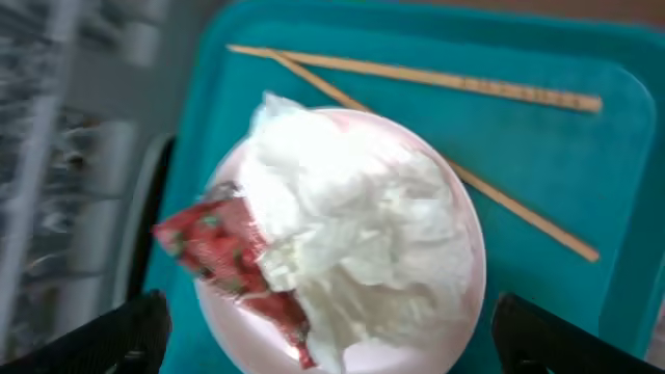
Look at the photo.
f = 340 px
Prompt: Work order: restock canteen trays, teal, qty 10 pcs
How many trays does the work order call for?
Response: The work order calls for 10 pcs.

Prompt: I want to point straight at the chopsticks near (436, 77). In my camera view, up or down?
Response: up

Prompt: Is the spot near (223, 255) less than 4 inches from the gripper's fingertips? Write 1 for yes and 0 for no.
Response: 0

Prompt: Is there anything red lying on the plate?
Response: Yes, a red patterned piece is on the left side of the plate next to the white tissue.

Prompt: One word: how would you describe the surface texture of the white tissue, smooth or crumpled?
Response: Crumpled

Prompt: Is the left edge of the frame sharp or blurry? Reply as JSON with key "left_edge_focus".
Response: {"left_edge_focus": "blurry"}

